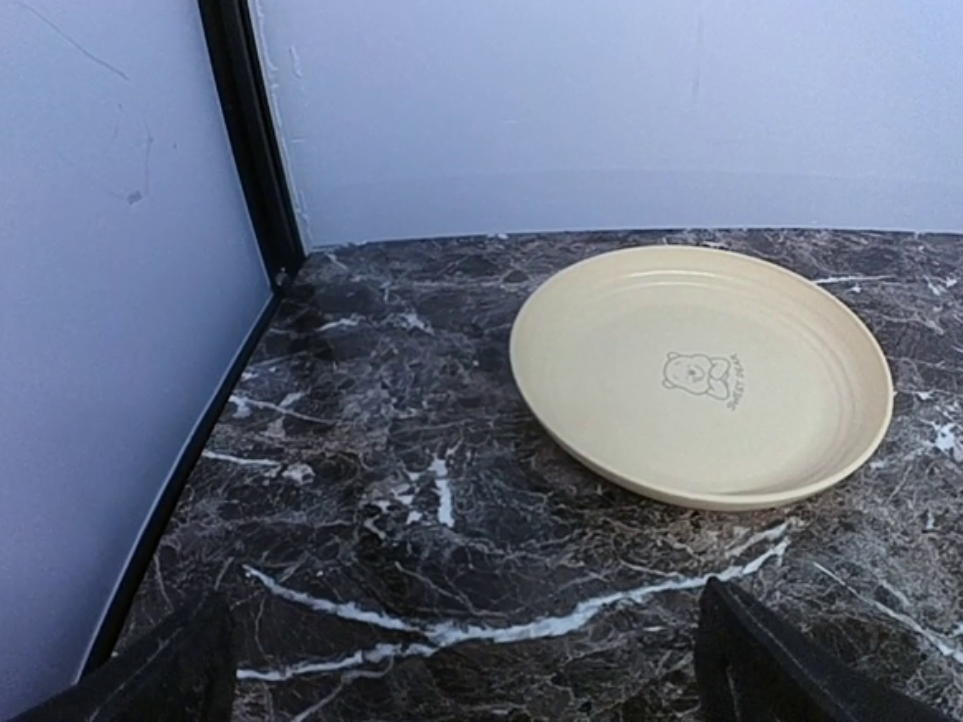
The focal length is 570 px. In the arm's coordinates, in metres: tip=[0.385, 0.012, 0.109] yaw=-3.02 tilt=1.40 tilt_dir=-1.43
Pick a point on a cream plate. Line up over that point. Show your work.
Cream plate: at (696, 374)
Spot straight below the gripper: below the image
Gap right in the image ~ 0.115 m
Gap up in the image ~ 0.171 m
Image right, in the arm's axes = (cos(yaw), sin(yaw)) = (cos(-3.02), sin(-3.02)) = (-0.993, -0.121)
Image up, in the arm's axes = (-sin(yaw), cos(yaw)) = (0.121, -0.993)
Move = gap right * image right + gap up * image up = 0.115 * (-0.993, -0.121) + 0.171 * (0.121, -0.993) = (-0.094, -0.184) m
Target = tip + move = (0.385, 0.012) + (-0.094, -0.184) = (0.291, -0.172) m
Distance to move = sqrt((-0.094)**2 + (-0.184)**2) = 0.207 m
Lined up before the move (within 0.02 m)? 0.207 >= 0.02, so no
